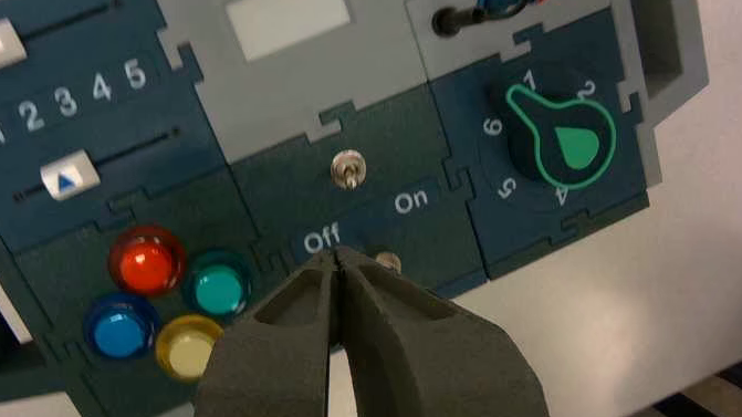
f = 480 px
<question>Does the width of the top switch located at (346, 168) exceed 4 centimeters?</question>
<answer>no</answer>
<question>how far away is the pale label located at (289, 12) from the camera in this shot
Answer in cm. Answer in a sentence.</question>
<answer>I'd estimate 20.4 centimeters.</answer>
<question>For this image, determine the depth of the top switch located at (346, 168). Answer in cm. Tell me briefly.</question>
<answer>About 22.1 centimeters.</answer>
